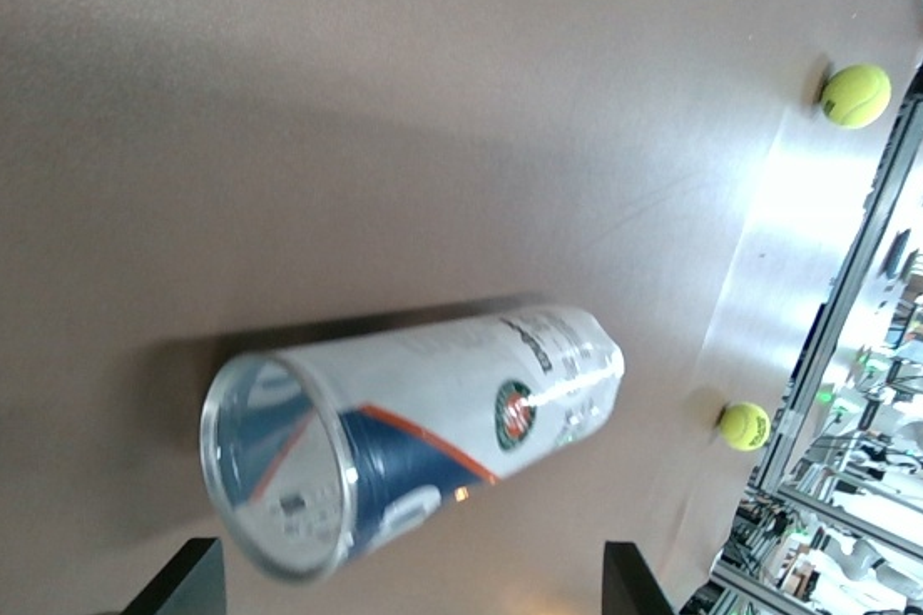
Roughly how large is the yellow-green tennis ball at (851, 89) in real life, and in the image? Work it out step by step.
Physical size ≈ 6.9 cm
Endpoints: (835, 73), (878, 116)
Apparent size = √((878 - 835)² + (116 - 73)²) = 61 px
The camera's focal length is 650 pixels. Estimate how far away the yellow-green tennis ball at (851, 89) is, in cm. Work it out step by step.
Depth = focal length × physical size / apparent size = 650 × 6.9 / 61 = 73.5 cm
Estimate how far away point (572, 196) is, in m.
0.384
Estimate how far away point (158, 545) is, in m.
0.237
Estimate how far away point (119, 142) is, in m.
0.177
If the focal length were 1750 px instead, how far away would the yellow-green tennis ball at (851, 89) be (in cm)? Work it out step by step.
Depth = focal length × physical size / apparent size = 1750 × 6.9 / 61 = 198.0 cm
